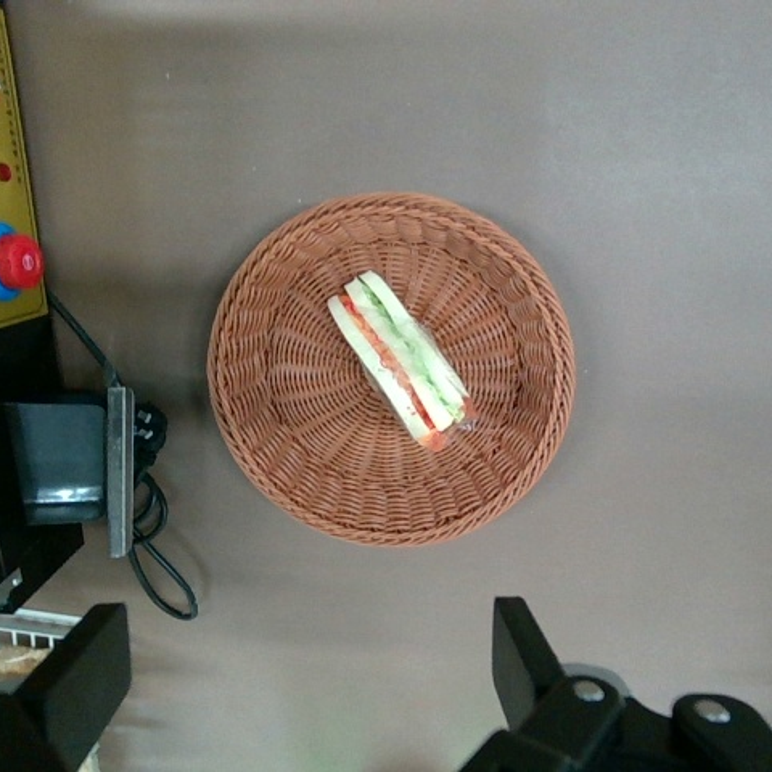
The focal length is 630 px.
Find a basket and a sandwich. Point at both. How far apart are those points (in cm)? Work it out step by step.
Basket: at (287, 452), depth ≈ 55.4 cm
Sandwich: at (401, 357), depth ≈ 45.0 cm
Offset across the image ≈ 12.8 cm
Depth offset = 55.4 - 45.0 = 10.4 cm
Straight-line distance = √(offset across the image² + depth offset²) = √(12.8² + 10.4²) = 16.5 cm
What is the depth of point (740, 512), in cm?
57.5
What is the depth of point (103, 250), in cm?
53.3
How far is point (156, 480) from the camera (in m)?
0.597
